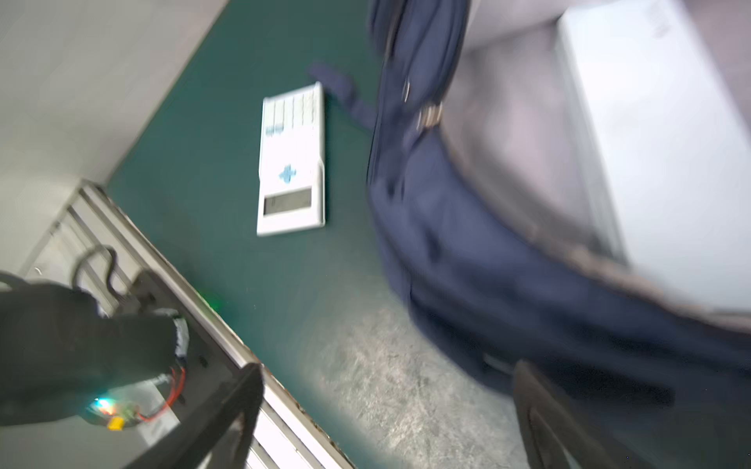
Operator: In this picture, how far from the camera is the calculator?
A) 20.1 cm B) 30.6 cm
Robot: B)
Operator: What two moves in the plane at right angles to the fingers would put the TCP in line with the calculator?
A) 10.1 cm to the right and 2.2 cm down B) 10.1 cm to the right and 2.2 cm up C) 10.1 cm to the left and 2.2 cm down D) 10.1 cm to the left and 2.2 cm up
Robot: D)
